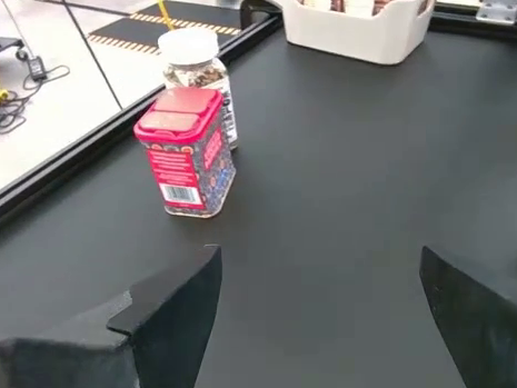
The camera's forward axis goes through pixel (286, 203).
<question>Compute the offset of the white-lidded jar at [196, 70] from the fingertips (where they meet when closed) in the camera frame, x right, y up, z forward, in inches.</question>
<answer>(-3.2, 4.9, 6.9)</answer>
<question>Give the position of the round white lid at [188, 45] in the camera frame (x right, y up, z forward), in inches.</question>
<answer>(-3.0, 4.9, 11.1)</answer>
